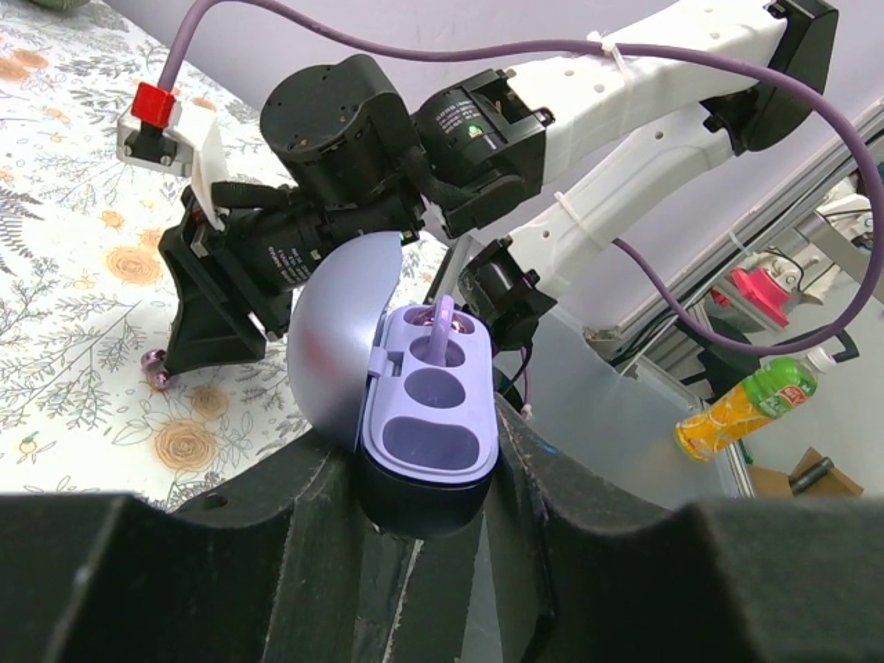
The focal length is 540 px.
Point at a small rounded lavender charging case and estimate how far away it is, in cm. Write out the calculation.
Pixel: (394, 386)
Edges: (324, 259), (480, 508)
Span in the image = √((480 − 324)² + (508 − 259)²) = 294 px
True span ≈ 5.8 cm
Distance = focal length × true span ÷ span in the image = 540 × 5.8 ÷ 294 = 10.7 cm
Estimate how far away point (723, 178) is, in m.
0.704
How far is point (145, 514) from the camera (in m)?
0.038
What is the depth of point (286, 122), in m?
0.268
